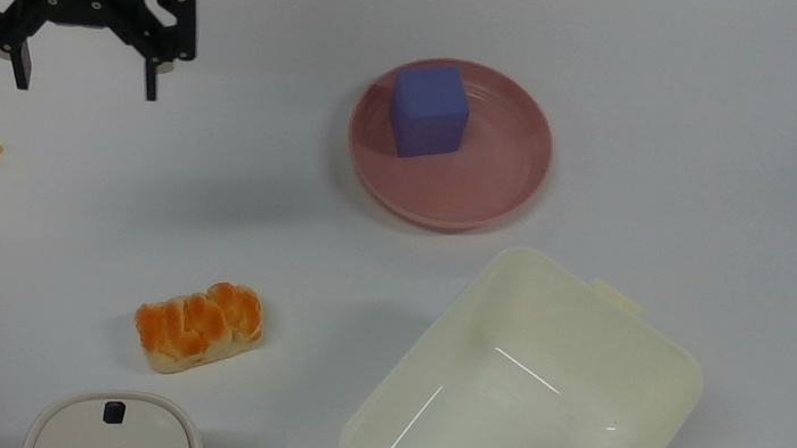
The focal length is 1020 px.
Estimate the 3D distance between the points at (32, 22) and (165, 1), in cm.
8.1
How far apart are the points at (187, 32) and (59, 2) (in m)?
0.08
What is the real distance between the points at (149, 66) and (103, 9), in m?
0.06
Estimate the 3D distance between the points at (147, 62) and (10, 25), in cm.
8.5
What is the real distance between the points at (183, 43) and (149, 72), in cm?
3.6
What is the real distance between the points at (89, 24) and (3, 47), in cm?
6.0
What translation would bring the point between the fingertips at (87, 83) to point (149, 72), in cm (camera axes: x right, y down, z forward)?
4.6, 0.0, -2.8
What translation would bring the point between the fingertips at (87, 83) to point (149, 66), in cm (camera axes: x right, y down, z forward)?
4.6, -0.2, -3.3
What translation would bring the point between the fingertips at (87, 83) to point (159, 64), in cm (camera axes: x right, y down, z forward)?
5.1, -0.5, -2.9
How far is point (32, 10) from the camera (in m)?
0.60
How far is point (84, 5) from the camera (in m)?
0.60
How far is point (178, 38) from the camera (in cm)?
62.3
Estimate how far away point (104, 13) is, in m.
0.60
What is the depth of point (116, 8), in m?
0.60
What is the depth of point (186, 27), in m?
0.61
